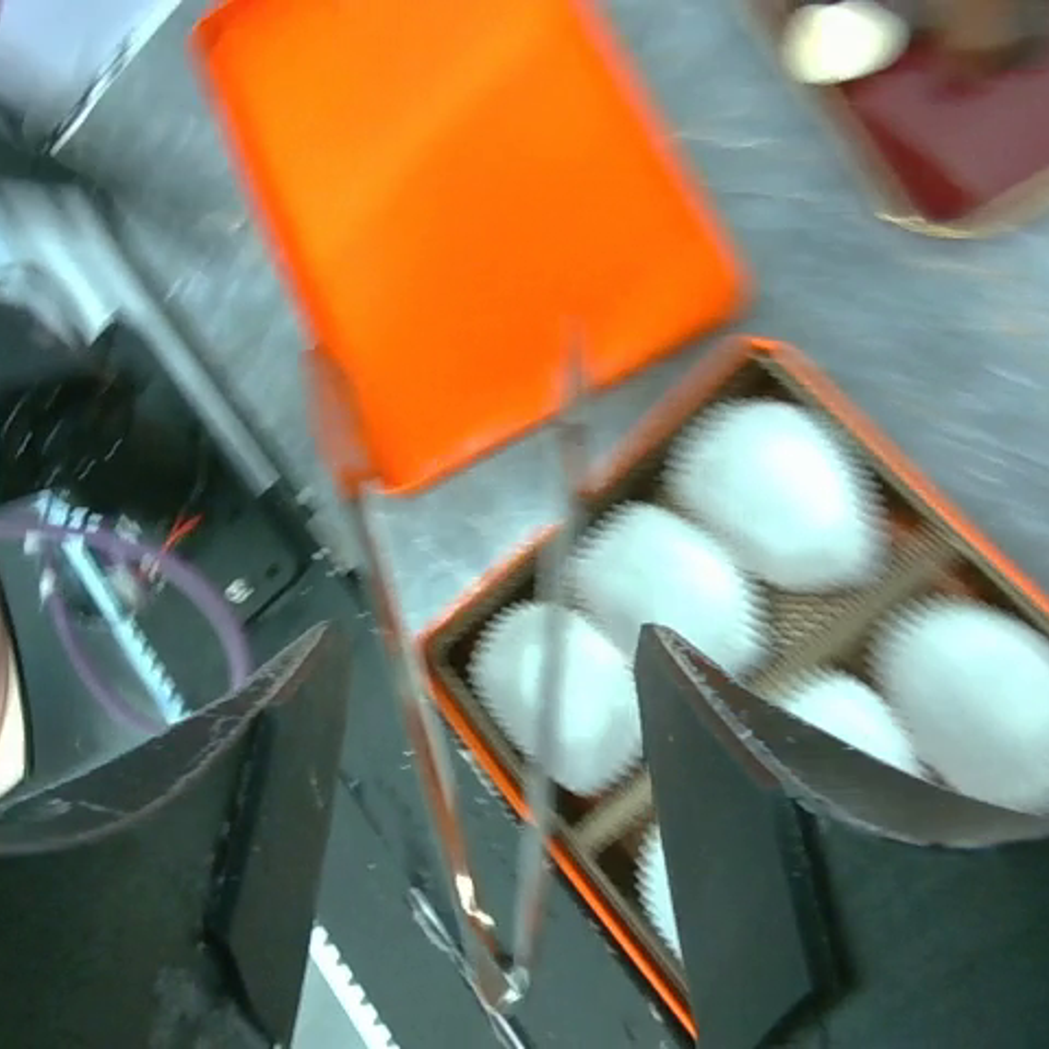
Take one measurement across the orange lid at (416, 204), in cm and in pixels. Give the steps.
True span ≈ 20.7 cm
Edges: (284, 260), (644, 109)
Span in pixels = √((644 - 284)² + (260 - 109)²) = 390 px
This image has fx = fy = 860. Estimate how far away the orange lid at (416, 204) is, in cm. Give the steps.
Depth = focal length · true span / span in pixels = 860 · 20.7 / 390 = 45.6 cm
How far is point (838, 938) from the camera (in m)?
0.064
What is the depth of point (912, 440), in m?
0.365
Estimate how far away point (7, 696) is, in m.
0.471
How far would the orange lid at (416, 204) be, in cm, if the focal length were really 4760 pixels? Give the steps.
Depth = focal length · true span / span in pixels = 4760 · 20.7 / 390 = 252.6 cm
